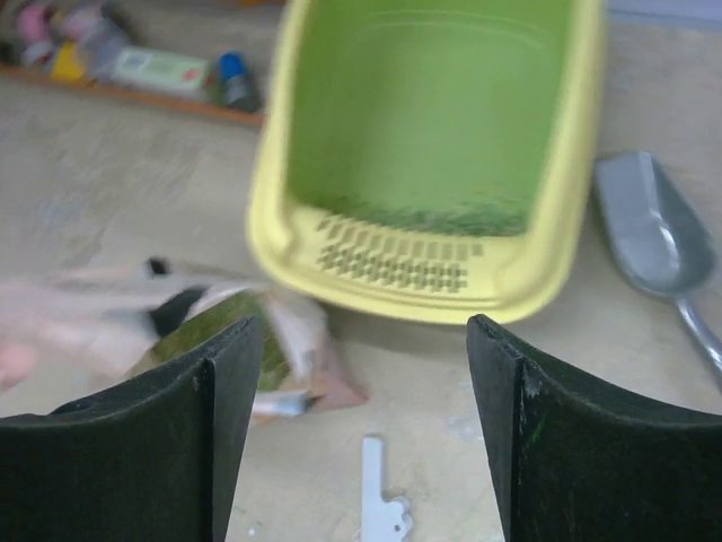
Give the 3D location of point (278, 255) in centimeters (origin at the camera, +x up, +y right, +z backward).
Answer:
(1.8, -7.7, -37.6)

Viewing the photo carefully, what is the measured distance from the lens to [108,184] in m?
0.53

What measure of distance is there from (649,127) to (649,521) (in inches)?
19.45

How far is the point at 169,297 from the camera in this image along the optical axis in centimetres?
24.5

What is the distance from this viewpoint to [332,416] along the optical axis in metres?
0.44

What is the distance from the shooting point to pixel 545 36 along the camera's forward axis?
1.480ft

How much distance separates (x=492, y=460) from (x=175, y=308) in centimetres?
18.6

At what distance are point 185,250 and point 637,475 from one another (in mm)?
505

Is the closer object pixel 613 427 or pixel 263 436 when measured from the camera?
pixel 613 427

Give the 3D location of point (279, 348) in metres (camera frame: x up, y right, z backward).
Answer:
(-0.041, -0.052, -0.256)

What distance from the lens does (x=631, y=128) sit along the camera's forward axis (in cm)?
44.8

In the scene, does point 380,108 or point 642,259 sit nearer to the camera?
point 642,259

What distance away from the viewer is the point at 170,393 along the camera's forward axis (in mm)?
83

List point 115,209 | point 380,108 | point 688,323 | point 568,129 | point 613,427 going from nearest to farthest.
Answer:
point 613,427 < point 568,129 < point 688,323 < point 380,108 < point 115,209

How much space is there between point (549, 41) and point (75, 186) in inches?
22.41

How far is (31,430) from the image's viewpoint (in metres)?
0.05

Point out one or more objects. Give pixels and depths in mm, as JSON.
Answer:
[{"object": "grey scoop", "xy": [649, 232], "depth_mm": 424}]

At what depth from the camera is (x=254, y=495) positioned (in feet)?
1.42
